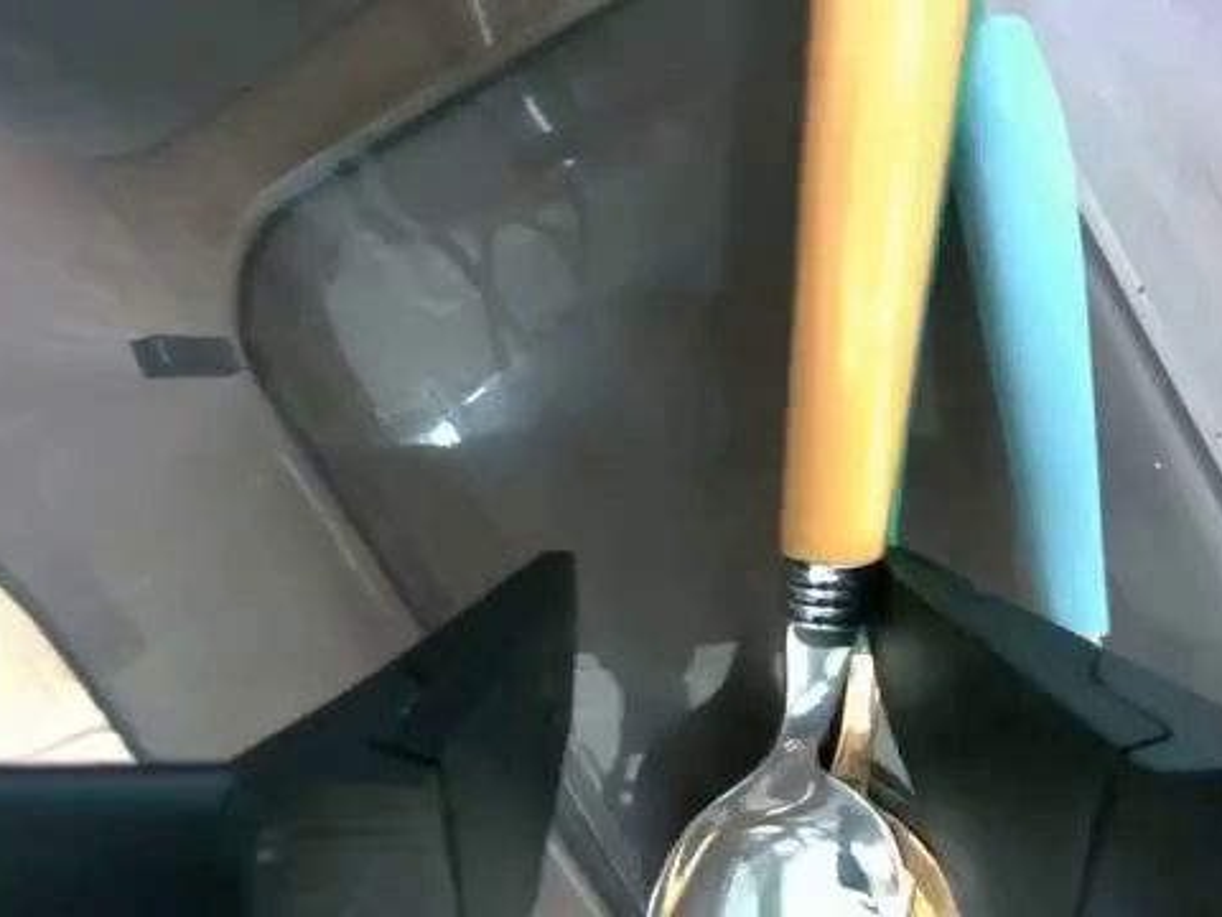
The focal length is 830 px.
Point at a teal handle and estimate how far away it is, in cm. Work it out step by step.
Location: (1034, 332)
Endpoints: (982, 331), (1088, 320)
Apparent span = sqrt((1088 - 982)^2 + (331 - 320)^2) = 107 px
True span: about 1.4 cm
Depth = focal length * true span / apparent span = 830 * 1.4 / 107 = 10.9 cm
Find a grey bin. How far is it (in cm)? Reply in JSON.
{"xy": [436, 332], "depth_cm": 12.5}
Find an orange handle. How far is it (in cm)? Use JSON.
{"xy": [869, 281], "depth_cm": 9.0}
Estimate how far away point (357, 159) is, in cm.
12.2
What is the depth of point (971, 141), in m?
0.106
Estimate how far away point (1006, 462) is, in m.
0.125
